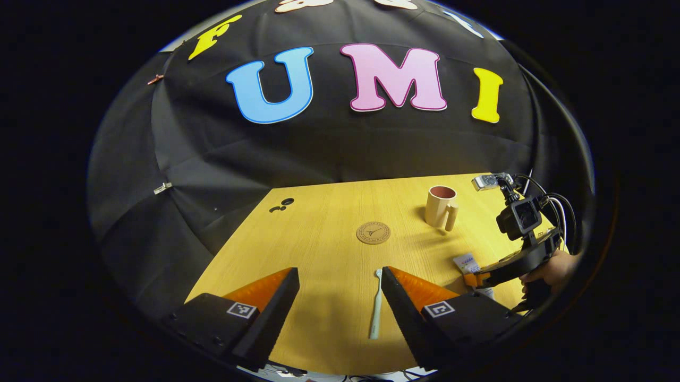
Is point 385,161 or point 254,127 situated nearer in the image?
point 254,127

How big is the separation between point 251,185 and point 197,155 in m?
0.30

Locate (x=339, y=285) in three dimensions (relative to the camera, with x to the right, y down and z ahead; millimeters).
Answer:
(0, 196, 285)

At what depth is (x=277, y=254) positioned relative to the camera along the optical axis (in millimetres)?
376

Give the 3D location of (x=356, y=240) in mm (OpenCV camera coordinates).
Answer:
(42, 123, 400)

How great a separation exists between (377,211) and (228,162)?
627mm

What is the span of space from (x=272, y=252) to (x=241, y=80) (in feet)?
2.13

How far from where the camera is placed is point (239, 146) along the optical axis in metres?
0.57

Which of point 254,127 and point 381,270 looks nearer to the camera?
point 381,270

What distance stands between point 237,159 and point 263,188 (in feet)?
0.63

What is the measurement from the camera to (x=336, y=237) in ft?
1.36

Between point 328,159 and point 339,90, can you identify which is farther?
point 328,159

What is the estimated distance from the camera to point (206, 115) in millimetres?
456

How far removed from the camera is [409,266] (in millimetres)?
300

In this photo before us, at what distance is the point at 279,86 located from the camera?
0.43m

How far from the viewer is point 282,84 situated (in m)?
0.43

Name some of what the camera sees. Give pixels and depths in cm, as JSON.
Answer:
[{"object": "toothbrush", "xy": [376, 305], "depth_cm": 23.0}, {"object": "round coaster", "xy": [373, 232], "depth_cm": 41.4}]

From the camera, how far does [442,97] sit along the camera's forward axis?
43.9 cm
